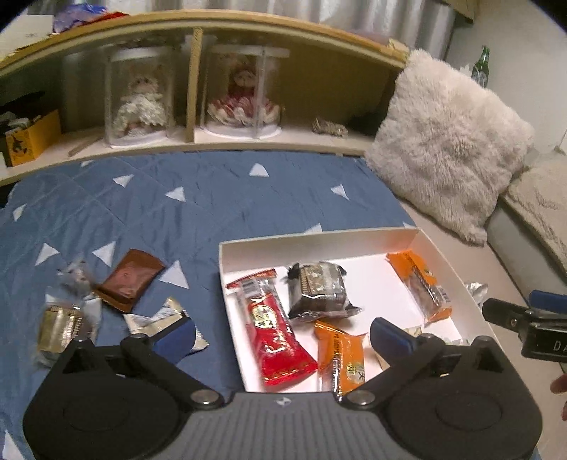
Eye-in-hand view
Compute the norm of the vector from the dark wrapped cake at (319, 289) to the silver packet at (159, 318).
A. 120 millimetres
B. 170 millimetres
B.
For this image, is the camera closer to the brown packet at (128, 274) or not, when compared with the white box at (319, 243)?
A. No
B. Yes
B.
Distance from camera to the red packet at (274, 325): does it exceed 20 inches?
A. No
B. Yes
A.
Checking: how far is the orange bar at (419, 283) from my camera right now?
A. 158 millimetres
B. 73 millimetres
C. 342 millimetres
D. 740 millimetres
C.
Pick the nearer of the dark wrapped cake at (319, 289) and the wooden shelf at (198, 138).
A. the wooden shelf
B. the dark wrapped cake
B.
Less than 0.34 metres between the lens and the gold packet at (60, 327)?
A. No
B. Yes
B.
